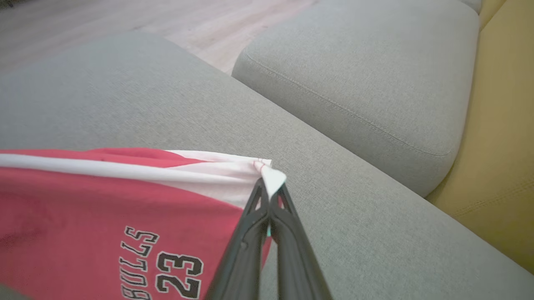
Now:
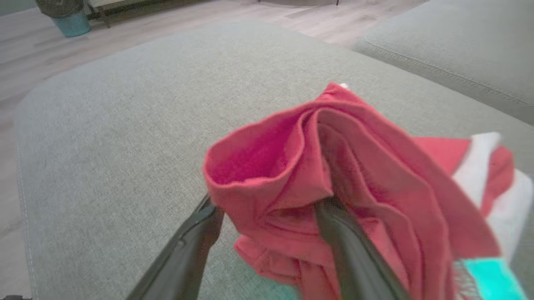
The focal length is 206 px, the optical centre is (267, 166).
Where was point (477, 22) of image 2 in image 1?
[351, 30]
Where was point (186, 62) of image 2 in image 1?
[37, 108]
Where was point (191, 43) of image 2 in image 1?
[50, 79]
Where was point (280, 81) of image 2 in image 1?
[113, 131]
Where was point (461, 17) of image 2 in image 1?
[340, 23]
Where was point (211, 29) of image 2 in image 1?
[78, 54]
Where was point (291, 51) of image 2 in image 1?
[141, 88]
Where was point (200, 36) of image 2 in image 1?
[63, 67]
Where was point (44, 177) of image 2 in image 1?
out of view
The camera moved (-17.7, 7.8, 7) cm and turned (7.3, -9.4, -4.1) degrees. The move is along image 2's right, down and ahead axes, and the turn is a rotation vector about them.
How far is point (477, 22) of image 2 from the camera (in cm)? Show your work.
Match in image 1: (351, 30)
Lens distortion: too large to triangulate
Depth ≈ 46.7 cm
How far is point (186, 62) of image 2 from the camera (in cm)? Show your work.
Match in image 1: (37, 108)
Lens distortion: too large to triangulate
Depth ≈ 28.9 cm
